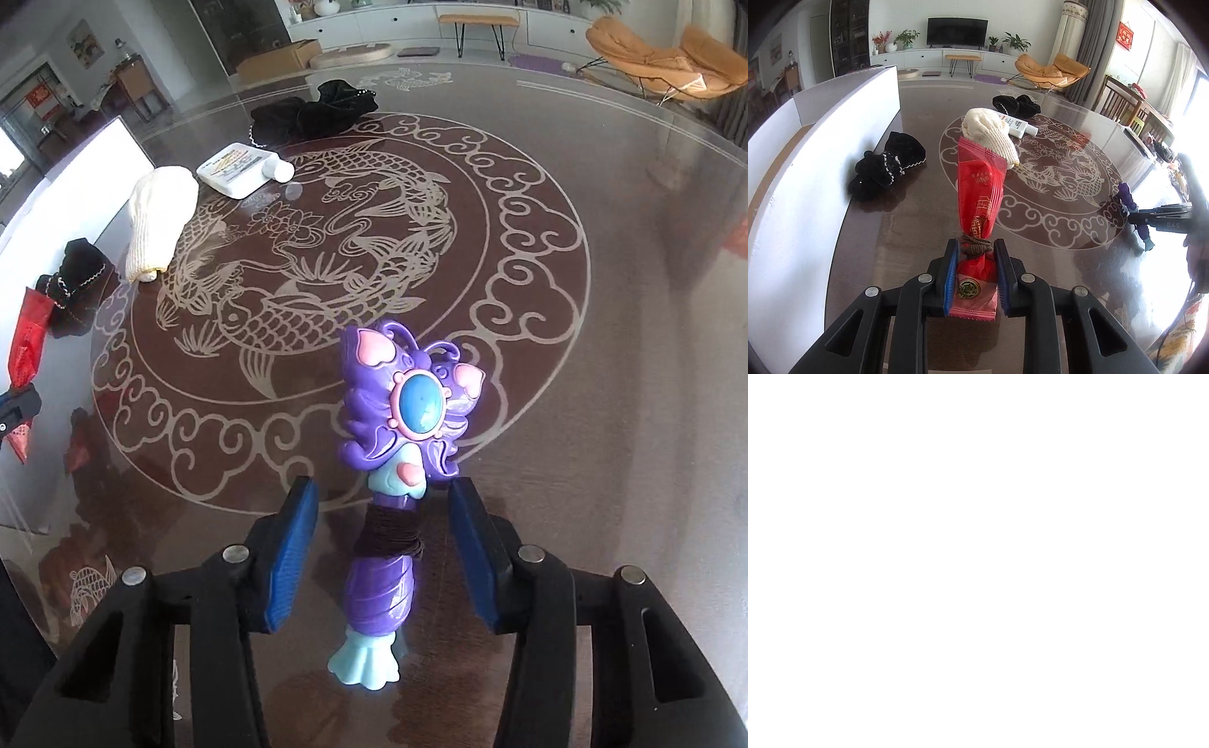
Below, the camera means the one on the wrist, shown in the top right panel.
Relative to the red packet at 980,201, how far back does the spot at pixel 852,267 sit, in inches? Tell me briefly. Roughly 0.8 inches.
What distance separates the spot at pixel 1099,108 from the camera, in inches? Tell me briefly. About 69.1 inches.
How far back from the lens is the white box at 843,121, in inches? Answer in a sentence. I'd estimate 5.5 inches.
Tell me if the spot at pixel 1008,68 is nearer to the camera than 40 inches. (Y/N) N
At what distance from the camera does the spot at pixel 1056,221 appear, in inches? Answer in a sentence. Its depth is about 7.8 inches.
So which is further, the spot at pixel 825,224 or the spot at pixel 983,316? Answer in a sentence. The spot at pixel 825,224 lies farther out.
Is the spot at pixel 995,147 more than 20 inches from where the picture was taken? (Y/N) N
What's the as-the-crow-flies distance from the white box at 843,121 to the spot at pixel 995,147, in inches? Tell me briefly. Around 7.4 inches.
